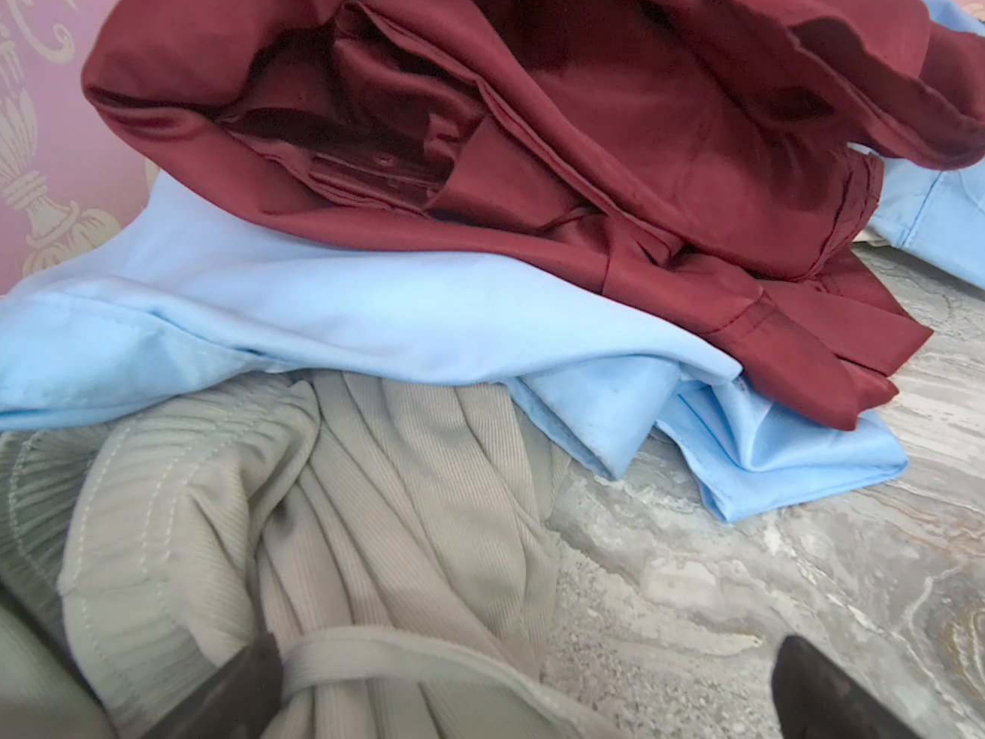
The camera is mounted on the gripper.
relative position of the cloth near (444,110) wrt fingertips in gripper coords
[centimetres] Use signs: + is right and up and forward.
[-2.6, +8.6, +13.0]
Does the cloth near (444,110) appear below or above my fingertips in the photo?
above
